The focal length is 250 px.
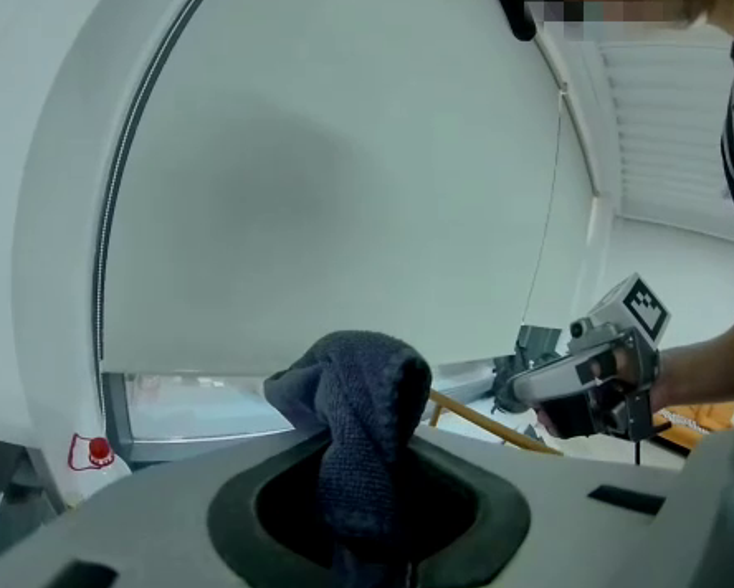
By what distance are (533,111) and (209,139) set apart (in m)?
1.52

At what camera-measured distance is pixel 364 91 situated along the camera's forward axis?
0.49m

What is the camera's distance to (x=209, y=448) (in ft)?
1.89

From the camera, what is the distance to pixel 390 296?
2.201 ft

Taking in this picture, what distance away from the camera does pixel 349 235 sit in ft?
1.83

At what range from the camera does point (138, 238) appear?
316 millimetres

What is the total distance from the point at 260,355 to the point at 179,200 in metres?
0.33

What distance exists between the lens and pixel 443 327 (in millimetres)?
852

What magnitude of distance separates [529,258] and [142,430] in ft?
5.95

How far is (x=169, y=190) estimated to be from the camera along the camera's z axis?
0.33 metres

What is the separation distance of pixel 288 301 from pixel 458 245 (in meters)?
0.59

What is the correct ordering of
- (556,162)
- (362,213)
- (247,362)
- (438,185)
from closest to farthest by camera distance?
(247,362), (362,213), (438,185), (556,162)

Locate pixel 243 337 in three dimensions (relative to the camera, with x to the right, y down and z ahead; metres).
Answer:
(-0.244, 0.087, 0.459)

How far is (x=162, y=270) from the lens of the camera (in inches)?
13.81

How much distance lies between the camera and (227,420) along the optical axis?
714mm

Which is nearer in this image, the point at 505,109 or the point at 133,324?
the point at 133,324

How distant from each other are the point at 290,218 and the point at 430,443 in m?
0.47

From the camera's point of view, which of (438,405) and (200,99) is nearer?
(200,99)

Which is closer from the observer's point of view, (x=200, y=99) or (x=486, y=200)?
(x=200, y=99)

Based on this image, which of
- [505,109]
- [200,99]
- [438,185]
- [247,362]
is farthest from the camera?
[505,109]

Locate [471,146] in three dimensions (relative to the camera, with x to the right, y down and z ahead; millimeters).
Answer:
(364, -510, 757)

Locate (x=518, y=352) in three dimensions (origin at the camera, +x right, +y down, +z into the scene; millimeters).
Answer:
(978, 377, 1458)

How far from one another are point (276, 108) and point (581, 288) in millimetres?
3353
